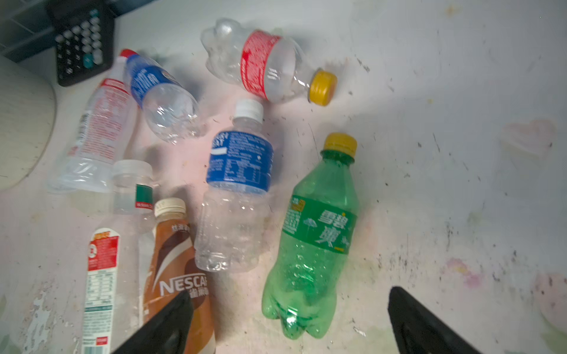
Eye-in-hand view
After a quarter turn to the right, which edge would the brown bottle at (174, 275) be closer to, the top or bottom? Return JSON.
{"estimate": "top"}
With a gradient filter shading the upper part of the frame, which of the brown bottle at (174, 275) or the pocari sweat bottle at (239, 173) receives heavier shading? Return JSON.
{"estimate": "the pocari sweat bottle"}
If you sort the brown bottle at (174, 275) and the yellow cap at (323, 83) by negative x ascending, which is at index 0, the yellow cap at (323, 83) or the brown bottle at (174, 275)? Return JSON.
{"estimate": "the yellow cap"}
